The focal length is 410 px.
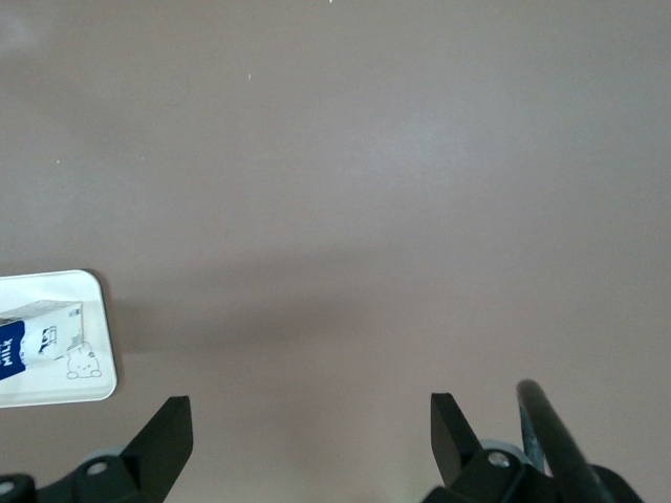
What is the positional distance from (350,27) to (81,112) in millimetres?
423

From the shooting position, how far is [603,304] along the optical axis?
2.010 feet

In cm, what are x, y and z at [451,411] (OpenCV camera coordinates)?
(3.7, 5.2, 13.1)

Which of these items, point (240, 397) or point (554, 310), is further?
point (240, 397)

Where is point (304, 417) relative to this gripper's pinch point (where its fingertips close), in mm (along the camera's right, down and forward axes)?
(-44, 210, 500)

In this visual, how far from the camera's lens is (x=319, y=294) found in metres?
0.632

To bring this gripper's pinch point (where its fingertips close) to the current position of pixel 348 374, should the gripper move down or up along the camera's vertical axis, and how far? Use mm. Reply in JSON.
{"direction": "down", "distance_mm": 135}

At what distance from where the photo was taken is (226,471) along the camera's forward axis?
26.95 inches

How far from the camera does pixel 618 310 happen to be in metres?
0.613

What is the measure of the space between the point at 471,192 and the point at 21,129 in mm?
691

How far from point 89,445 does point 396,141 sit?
71.9cm

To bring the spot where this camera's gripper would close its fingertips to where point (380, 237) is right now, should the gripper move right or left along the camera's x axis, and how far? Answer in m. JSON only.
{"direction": "right", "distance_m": 0.074}

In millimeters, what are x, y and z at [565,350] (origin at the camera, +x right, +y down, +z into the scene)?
(354, 151, 626)

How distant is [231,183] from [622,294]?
61.6 cm

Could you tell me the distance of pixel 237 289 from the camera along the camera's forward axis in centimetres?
63.8

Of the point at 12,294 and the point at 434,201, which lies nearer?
the point at 434,201

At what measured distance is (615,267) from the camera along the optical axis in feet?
1.981

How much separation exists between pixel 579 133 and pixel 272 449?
0.684 meters

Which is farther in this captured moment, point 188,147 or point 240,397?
point 240,397

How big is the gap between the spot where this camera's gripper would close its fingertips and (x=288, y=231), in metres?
0.471

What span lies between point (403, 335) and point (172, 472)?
1.741 ft

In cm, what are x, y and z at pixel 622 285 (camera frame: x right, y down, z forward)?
(42.9, 4.9, 60.7)

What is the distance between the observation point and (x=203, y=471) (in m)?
0.687

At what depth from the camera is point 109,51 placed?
59.5cm

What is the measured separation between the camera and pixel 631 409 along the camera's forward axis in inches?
24.98
